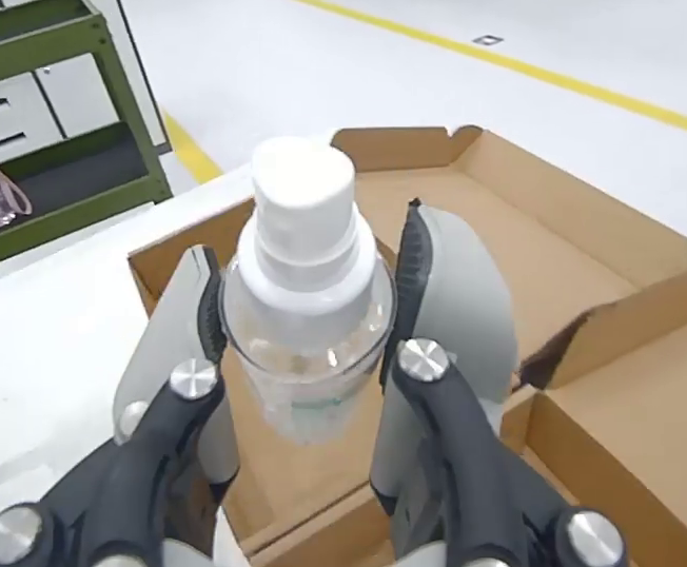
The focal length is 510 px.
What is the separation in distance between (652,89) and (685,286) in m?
1.671

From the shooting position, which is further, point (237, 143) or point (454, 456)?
point (237, 143)

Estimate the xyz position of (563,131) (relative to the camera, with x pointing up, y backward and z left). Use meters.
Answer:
(0.488, -1.570, -0.694)

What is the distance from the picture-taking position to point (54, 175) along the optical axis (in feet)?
3.679

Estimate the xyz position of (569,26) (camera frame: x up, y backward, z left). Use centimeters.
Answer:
(112.6, -210.7, -98.5)

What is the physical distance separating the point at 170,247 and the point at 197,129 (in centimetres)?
162.1

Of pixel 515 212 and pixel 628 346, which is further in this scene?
pixel 515 212

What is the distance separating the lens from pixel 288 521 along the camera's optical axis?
11.91 inches

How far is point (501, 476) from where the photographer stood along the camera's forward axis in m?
0.074

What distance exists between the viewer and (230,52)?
2490mm

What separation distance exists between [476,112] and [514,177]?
1286 millimetres

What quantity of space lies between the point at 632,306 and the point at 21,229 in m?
0.989

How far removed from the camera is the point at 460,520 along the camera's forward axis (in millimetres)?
68

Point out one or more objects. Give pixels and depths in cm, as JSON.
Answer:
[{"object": "bottle", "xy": [302, 302], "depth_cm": 9.1}]

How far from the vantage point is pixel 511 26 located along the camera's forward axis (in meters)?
2.218

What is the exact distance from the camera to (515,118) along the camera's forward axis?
1.668m

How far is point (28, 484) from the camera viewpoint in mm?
329

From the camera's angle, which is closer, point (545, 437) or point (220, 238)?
point (545, 437)
